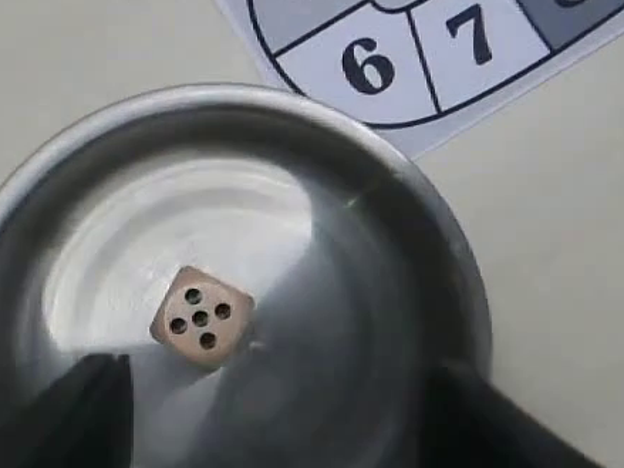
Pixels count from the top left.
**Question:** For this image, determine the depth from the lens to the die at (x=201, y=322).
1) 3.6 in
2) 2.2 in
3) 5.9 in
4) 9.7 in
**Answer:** 4)

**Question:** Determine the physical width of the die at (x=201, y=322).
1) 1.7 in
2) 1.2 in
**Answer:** 2)

